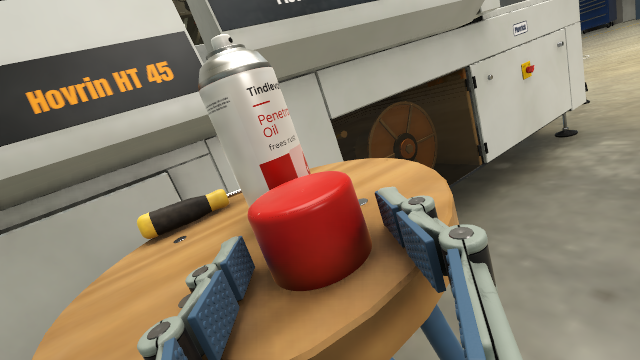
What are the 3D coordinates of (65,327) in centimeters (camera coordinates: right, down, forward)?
(-18.0, 10.4, 20.0)

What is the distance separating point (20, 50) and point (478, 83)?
1368mm

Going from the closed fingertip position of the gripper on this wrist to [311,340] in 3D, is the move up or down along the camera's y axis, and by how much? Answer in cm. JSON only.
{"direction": "down", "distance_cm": 3.0}

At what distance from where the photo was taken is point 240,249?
17.2 cm

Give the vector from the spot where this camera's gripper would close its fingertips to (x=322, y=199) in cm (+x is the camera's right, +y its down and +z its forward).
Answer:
(0.5, -2.6, -2.6)

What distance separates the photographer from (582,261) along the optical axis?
0.842m

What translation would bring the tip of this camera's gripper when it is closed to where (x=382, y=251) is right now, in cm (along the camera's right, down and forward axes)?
(3.9, 0.4, -0.6)

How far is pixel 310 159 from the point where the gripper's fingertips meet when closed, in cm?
68.7

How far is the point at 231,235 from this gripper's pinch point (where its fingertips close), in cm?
12.7

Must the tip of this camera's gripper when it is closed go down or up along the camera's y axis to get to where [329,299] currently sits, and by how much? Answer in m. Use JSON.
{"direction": "down", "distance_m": 0.022}

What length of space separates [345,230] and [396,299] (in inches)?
1.57

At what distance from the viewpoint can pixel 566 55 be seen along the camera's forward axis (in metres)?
1.514

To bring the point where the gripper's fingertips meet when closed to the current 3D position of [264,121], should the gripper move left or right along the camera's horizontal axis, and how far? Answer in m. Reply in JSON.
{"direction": "left", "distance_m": 0.040}

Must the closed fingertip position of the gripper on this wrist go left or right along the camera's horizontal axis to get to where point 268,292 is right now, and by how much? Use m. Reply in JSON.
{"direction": "left", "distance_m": 0.026}

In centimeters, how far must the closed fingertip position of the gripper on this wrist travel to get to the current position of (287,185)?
4.1

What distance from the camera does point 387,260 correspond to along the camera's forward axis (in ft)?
0.495

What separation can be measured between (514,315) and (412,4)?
0.928 m

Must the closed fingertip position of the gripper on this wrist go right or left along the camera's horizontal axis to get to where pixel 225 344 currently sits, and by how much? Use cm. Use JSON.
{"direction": "left", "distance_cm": 3.8}

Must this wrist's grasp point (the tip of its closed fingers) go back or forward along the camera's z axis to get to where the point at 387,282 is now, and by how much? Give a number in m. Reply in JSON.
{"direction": "back", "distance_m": 0.032}

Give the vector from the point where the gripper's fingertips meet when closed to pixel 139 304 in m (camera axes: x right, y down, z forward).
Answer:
(-0.122, 0.050, 0.030)
